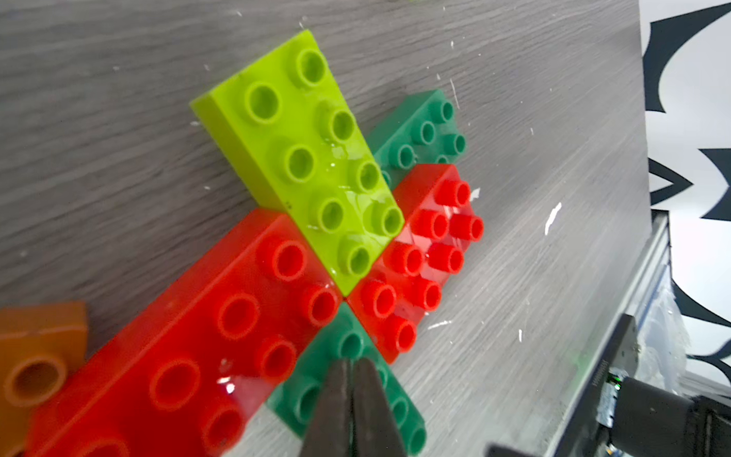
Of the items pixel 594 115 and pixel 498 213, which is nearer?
pixel 498 213

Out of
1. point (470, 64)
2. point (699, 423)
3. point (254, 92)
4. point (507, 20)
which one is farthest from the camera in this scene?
point (699, 423)

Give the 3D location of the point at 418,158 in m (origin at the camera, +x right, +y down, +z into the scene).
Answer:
(0.020, -0.026, 0.132)

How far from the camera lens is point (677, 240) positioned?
56.6 cm

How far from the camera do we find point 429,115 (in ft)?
0.455

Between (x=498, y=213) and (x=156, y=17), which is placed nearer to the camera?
(x=156, y=17)

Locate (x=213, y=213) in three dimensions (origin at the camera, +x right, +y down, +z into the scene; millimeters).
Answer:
(-50, -5, 111)

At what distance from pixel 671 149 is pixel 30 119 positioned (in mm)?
684

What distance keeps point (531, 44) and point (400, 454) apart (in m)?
0.262

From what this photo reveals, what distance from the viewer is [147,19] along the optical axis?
9.0 cm

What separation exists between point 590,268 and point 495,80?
232 millimetres

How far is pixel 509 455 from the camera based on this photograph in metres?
0.122

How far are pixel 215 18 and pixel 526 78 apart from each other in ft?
0.706

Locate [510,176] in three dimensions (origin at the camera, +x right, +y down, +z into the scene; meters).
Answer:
(0.098, -0.034, 0.238)

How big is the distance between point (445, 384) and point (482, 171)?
0.118 m

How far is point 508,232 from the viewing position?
0.800 feet

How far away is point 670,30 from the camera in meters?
0.450

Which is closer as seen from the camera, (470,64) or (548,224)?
(470,64)

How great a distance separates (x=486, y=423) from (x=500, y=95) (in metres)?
0.200

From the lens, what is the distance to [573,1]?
0.924 feet

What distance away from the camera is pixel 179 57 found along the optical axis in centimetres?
9.7

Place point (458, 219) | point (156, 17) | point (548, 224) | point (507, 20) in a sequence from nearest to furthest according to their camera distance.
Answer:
point (156, 17) → point (458, 219) → point (507, 20) → point (548, 224)

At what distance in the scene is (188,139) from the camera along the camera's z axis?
103mm
